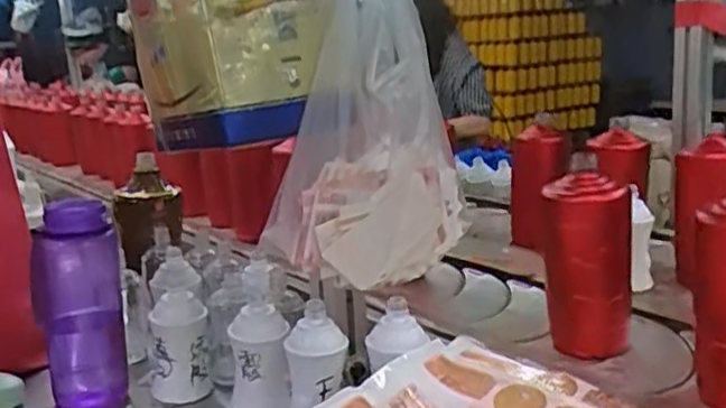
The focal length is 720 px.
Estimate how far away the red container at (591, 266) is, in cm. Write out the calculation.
Opposite edges: (586, 171), (585, 359)
Physical size ≈ 18.5 cm
Apparent size = √((586 − 585)² + (359 − 171)²) = 188 px
Distance from the camera = focal length × physical size / apparent size = 720 × 18.5 / 188 = 70.9 cm
